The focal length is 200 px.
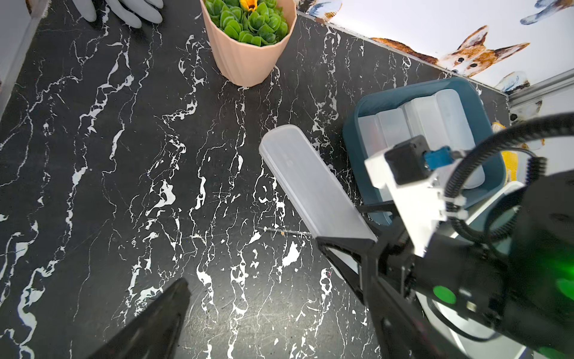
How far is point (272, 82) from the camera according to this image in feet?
1.326

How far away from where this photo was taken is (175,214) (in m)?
0.325

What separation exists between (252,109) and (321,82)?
0.167m

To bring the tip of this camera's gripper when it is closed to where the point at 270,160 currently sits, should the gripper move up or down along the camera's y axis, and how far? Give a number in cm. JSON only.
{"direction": "up", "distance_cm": 6.8}

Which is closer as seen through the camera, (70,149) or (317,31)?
(70,149)

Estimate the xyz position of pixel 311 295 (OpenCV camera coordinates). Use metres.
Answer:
(0.056, 0.203, 0.362)

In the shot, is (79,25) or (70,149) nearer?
(70,149)

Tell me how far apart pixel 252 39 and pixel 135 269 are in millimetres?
355

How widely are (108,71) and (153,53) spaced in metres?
0.075

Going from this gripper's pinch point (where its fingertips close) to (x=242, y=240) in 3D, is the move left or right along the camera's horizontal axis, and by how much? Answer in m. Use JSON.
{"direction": "left", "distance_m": 0.065}

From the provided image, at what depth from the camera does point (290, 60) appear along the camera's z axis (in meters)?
0.422

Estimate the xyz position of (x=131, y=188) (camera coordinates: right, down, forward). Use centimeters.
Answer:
(-23.3, 2.0, 31.4)

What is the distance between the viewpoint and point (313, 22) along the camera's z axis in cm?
44.9

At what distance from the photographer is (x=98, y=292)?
285 millimetres

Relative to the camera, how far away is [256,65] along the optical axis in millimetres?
314

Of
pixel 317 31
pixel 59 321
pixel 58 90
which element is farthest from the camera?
pixel 317 31

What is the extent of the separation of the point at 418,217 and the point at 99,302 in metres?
0.414

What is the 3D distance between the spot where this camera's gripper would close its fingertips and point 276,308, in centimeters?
29.7

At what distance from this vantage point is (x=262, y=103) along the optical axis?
0.392 metres

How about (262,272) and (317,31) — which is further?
(317,31)

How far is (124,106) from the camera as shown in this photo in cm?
32.9

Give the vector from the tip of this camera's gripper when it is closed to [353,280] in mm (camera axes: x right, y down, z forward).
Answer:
(72, 47, 103)

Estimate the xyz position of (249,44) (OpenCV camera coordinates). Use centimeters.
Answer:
(-4.1, -16.3, 26.8)

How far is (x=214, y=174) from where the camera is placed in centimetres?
34.9

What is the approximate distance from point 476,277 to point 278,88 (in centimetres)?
37.8

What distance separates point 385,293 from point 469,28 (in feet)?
2.168

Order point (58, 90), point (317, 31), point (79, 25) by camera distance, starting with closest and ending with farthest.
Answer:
point (58, 90), point (79, 25), point (317, 31)
